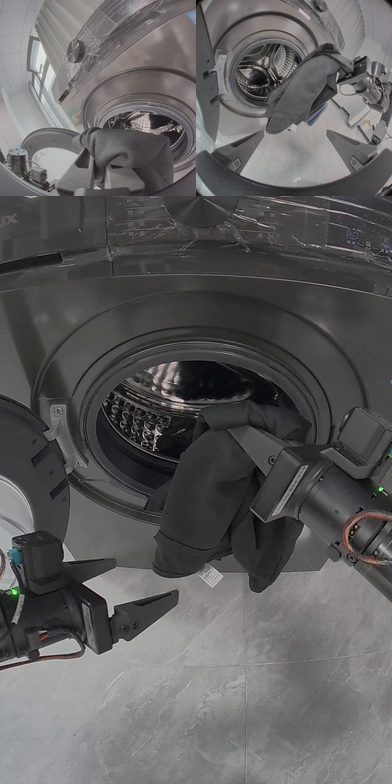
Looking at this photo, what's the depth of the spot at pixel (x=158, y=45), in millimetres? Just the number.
86
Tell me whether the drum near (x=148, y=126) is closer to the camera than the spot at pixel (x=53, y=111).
Yes
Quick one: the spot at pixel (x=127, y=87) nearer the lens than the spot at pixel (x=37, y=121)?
Yes
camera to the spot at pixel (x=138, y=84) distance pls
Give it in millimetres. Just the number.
141
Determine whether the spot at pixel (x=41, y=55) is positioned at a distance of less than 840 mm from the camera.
No
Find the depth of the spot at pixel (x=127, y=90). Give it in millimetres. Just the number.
161
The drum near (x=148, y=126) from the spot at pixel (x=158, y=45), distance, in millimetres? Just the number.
561
